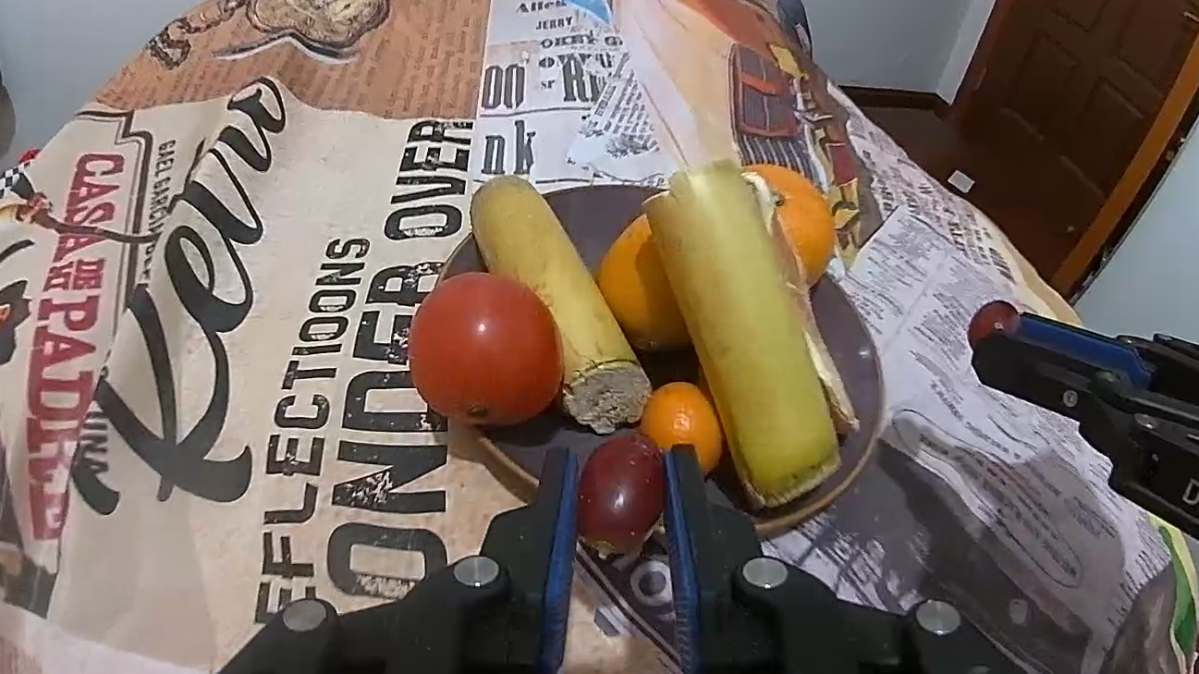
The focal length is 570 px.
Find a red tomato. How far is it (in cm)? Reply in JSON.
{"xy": [482, 342], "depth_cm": 15.8}
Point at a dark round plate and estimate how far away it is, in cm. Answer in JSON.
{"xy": [594, 213], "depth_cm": 28.4}
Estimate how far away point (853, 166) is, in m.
0.374
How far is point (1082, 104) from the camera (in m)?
1.317
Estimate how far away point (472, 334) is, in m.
0.158
